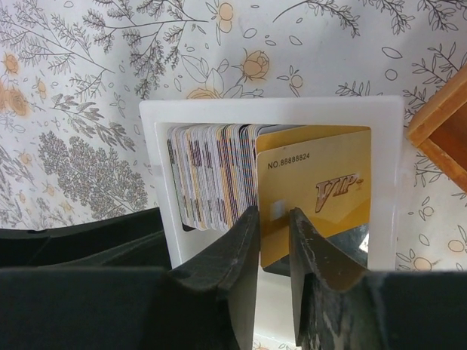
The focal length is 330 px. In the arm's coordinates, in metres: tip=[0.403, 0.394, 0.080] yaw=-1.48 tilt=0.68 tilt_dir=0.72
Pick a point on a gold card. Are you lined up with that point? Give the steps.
Gold card: pixel (314, 173)
Going straight down, the gripper lands at: (274, 212)
Error right in the picture ≈ 0.017 m
Error up in the picture ≈ 0.021 m
Picture right, in the arm's axes = (cos(yaw), sin(yaw)) = (cos(-1.48), sin(-1.48)) = (0.091, -0.996)
Picture up, in the arm's axes = (-sin(yaw), cos(yaw)) = (0.996, 0.091)
Move = error right × picture right + error up × picture up = 0.017 × (0.091, -0.996) + 0.021 × (0.996, 0.091) = (0.022, -0.015) m
Goal = tip + move = (0.403, 0.394) + (0.022, -0.015) = (0.425, 0.379) m
Distance to move = √(0.022² + (-0.015)²) = 0.027 m
Lined up (within 0.02 m)? 0.027 ≥ 0.02, so no
